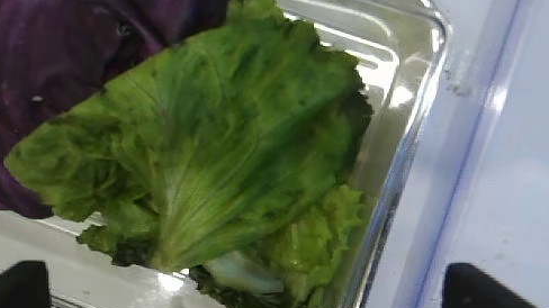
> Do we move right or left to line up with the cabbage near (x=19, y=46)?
left
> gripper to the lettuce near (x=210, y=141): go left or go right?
left
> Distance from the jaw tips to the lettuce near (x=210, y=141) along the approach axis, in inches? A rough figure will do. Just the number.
3
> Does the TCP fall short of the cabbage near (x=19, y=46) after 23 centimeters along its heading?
nope
